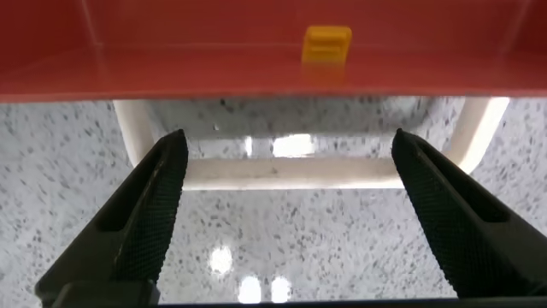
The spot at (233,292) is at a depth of 20.7 centimeters.
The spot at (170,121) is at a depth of 14.0 centimeters.
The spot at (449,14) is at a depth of 12.1 centimeters.
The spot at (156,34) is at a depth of 12.1 centimeters.
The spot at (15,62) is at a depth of 9.2 centimeters.
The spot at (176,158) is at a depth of 10.4 centimeters.
